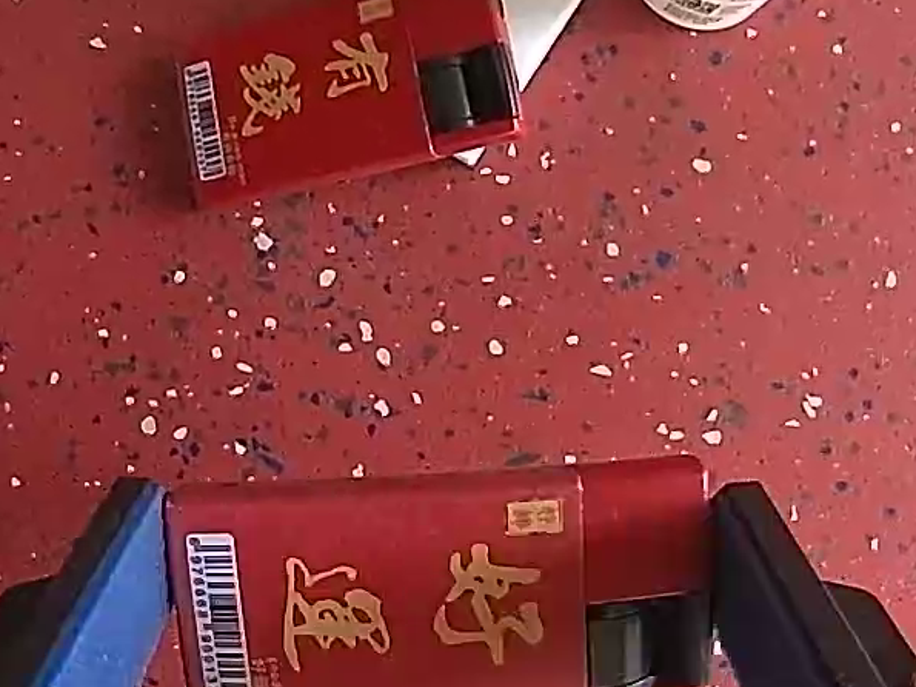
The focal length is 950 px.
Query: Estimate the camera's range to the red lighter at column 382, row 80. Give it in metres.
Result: The z-distance from the camera to the red lighter at column 382, row 80 is 0.173 metres.
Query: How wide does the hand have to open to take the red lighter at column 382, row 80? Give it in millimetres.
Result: The breadth of the red lighter at column 382, row 80 is about 34 millimetres.
